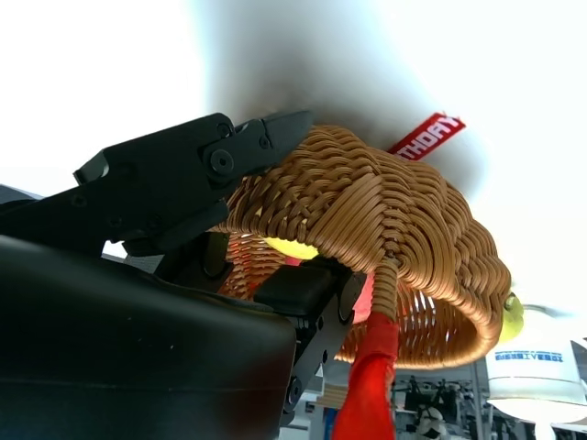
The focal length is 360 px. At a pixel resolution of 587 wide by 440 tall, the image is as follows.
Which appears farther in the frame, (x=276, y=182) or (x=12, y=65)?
(x=12, y=65)

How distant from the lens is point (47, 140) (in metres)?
0.25

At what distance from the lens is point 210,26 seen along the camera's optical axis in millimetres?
159

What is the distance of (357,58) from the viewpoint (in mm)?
165

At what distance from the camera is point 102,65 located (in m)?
0.19

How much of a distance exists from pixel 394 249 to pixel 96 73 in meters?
0.18

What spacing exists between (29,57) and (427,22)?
0.646ft

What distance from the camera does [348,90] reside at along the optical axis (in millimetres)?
182

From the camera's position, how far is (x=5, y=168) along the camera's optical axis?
28.3cm

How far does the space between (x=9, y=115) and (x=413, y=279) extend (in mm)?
263

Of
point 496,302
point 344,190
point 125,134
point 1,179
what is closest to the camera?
point 344,190

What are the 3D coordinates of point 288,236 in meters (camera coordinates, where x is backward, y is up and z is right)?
(-0.136, -0.005, -0.003)

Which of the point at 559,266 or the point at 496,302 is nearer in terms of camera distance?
the point at 496,302

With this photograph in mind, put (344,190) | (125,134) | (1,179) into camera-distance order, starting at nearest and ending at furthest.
(344,190)
(125,134)
(1,179)

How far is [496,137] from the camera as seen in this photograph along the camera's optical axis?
199 mm

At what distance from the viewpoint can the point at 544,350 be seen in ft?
1.14

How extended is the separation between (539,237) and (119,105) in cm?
31.9

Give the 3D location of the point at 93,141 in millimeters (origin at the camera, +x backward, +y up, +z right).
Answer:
(-242, 55, -137)

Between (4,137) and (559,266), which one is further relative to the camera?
(559,266)

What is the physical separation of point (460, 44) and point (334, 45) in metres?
0.05

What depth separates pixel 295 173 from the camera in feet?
0.46

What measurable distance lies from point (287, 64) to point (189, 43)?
0.05m

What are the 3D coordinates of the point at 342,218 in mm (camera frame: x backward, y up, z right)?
(-136, 1, 17)
